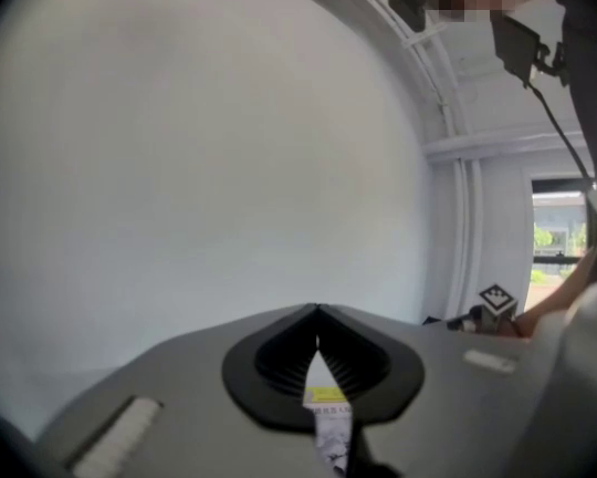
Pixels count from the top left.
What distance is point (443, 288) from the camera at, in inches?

About 49.3 inches

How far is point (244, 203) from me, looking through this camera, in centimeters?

About 40.2 centimeters

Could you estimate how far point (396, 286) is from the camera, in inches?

About 34.8 inches

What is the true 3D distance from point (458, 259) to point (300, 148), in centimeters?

About 158.2 centimeters

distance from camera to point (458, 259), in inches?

About 42.7 inches

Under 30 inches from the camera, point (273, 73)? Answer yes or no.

Yes

